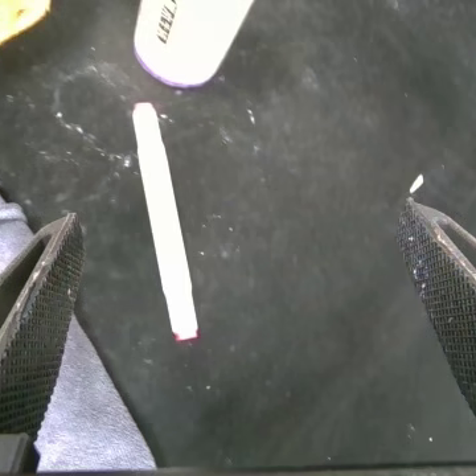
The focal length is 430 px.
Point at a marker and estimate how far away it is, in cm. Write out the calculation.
Pixel: (164, 225)
Edges: (142, 104), (186, 339)
Apparent size = √((186 - 142)² + (339 - 104)²) = 239 px
Physical size ≈ 15.7 cm
Distance from the camera = focal length · physical size / apparent size = 430 · 15.7 / 239 = 28.2 cm
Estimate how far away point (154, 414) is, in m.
0.239
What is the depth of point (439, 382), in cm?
29.9
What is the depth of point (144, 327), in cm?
25.1
